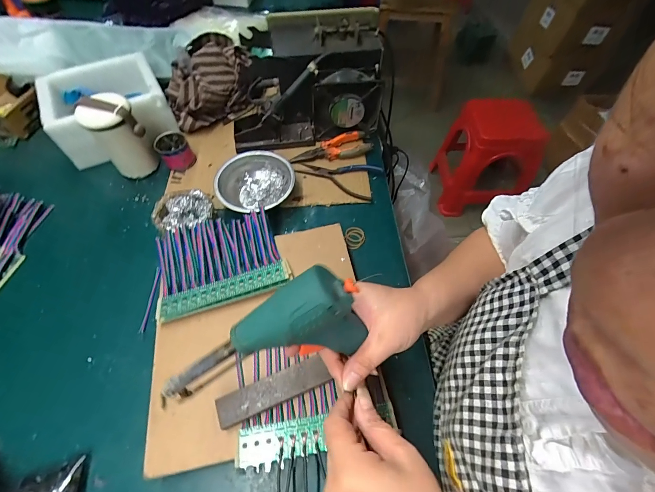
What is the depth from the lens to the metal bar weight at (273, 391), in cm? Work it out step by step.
Edges: (217, 416), (325, 365)
Real size across the view: about 12.9 cm
Size in pixels = sqrt((325 - 217)^2 + (416 - 365)^2) = 119 px
Focal length: about 320 px
Depth = focal length * real size / size in pixels = 320 * 12.9 / 119 = 34.7 cm
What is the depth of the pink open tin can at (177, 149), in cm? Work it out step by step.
Edges: (161, 133), (187, 169)
Real size across the view: about 8.0 cm
Size in pixels = sqrt((187 - 161)^2 + (169 - 133)^2) = 44 px
Depth = focal length * real size / size in pixels = 320 * 8.0 / 44 = 58.2 cm
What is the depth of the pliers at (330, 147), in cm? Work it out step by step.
Edges: (291, 163), (368, 142)
Real size across the view: about 14.6 cm
Size in pixels = sqrt((368 - 291)^2 + (163 - 142)^2) = 80 px
Depth = focal length * real size / size in pixels = 320 * 14.6 / 80 = 58.4 cm
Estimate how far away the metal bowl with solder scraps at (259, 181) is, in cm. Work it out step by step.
Edges: (214, 181), (295, 181)
Real size across the view: about 13.4 cm
Size in pixels = 295 - 214 = 81 px
Depth = focal length * real size / size in pixels = 320 * 13.4 / 81 = 52.9 cm
